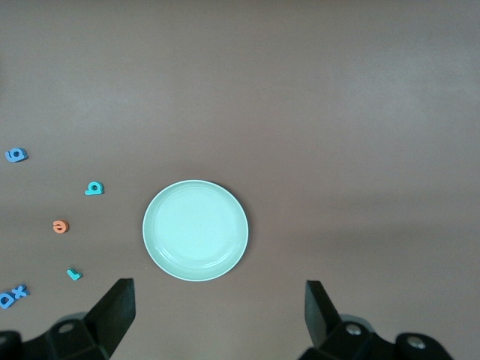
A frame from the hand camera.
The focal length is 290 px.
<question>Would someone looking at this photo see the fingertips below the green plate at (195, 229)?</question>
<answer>Yes.</answer>
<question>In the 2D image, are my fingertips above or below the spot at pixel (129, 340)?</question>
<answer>In the 2D image, the fingertips are above the spot at pixel (129, 340).</answer>
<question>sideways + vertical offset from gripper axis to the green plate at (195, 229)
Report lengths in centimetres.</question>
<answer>Go 7.6 cm to the left and 8.1 cm down.</answer>
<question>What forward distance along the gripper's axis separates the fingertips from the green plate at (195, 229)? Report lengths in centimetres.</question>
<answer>Estimated 39.7 cm.</answer>
